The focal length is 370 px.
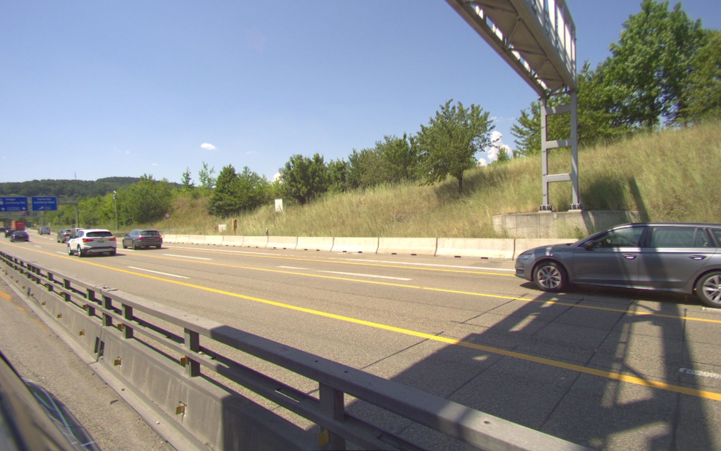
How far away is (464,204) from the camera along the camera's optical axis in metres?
22.1

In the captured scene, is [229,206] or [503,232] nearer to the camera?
[503,232]

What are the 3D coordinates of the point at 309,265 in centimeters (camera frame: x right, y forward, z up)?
(-189, 1583, -167)

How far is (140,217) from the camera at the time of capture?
230 ft

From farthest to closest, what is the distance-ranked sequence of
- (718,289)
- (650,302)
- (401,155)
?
(401,155)
(650,302)
(718,289)

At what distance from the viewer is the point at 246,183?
63799 mm

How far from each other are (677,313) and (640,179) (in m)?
14.4

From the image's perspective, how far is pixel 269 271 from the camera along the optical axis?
13533 mm

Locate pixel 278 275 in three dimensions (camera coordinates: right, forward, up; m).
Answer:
(-2.48, 12.22, -1.62)

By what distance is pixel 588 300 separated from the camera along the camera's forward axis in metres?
7.22

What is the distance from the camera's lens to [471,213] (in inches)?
793

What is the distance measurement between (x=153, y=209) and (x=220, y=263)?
206 feet

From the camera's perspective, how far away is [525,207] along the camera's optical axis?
60.7 ft

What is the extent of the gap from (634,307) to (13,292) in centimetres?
1389

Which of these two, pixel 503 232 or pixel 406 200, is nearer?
pixel 503 232

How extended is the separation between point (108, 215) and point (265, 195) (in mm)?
37777

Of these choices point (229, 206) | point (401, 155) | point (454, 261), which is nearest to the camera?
point (454, 261)

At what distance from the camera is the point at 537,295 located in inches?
310

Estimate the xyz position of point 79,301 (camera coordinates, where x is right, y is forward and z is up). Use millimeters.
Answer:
(-5997, 8156, -1624)

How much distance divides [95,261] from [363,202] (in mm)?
17847

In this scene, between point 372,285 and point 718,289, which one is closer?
point 718,289

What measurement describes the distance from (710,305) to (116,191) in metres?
90.8

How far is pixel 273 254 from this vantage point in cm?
2281
